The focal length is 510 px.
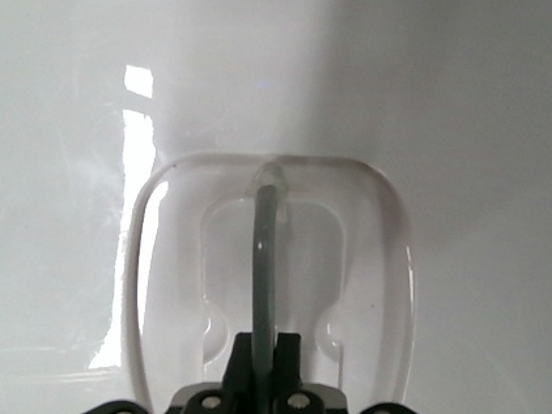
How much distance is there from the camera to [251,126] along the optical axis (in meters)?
0.180

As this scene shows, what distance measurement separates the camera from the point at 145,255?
195mm

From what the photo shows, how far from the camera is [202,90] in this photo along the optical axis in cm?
17.6

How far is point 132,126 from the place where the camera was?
181mm

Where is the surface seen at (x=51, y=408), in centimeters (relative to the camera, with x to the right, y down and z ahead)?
(-8.6, 7.7, 20.3)

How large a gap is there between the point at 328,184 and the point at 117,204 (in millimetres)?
78

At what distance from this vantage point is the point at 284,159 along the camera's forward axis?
7.25 inches

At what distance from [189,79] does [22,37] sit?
55 mm

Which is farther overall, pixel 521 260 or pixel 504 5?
pixel 521 260

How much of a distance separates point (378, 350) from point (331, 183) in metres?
0.071

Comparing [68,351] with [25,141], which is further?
[68,351]

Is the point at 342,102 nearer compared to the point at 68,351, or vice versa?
the point at 342,102

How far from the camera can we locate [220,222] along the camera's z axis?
0.188 metres

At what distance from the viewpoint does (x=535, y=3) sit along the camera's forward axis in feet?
0.545

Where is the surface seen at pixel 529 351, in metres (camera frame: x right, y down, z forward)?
(0.104, 0.060, 0.207)

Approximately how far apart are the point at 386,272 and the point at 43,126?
0.446 ft

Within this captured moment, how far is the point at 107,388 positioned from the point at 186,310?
4.4cm

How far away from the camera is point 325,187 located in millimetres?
188

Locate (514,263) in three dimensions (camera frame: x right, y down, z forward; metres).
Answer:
(0.094, 0.022, 0.196)

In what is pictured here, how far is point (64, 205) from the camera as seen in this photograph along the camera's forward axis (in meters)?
0.188

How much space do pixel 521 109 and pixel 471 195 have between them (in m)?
0.036
